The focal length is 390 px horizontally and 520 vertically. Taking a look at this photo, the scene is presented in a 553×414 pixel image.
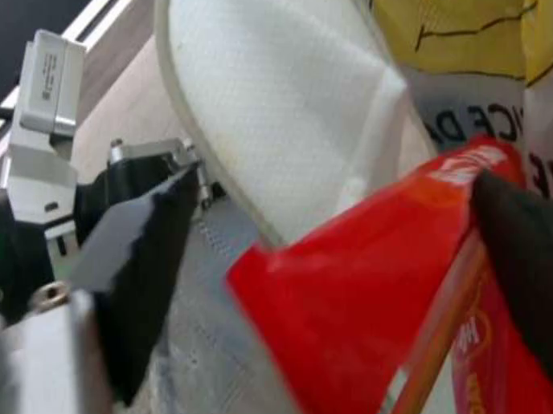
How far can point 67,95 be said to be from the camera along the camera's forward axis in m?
0.235

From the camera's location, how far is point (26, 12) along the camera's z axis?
4328 mm

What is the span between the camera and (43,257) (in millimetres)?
240

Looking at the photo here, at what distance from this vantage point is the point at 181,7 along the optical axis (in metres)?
0.207

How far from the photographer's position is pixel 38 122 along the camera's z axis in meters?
0.231

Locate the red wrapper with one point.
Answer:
[367,285]

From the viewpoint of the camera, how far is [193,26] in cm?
20.6
